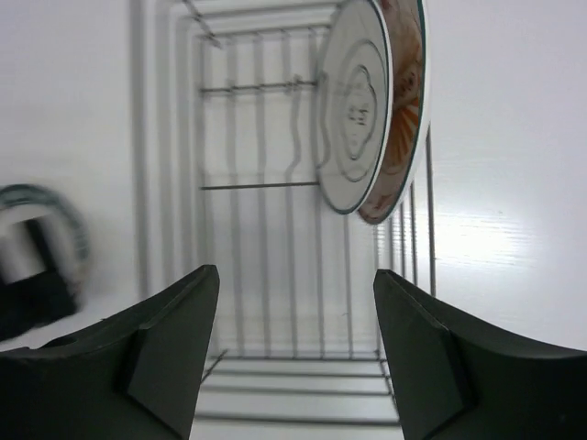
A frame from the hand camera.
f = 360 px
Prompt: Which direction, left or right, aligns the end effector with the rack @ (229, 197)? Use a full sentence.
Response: Relative to the gripper, the rack @ (229, 197) is on the left.

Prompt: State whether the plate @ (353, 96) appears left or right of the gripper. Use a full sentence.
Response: Relative to my fingers, the plate @ (353, 96) is on my right.

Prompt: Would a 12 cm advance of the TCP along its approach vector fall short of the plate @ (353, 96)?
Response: yes

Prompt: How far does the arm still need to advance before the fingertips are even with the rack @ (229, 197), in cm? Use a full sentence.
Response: The fingertips would draw level with the rack @ (229, 197) after a forward move of 21.8 cm.

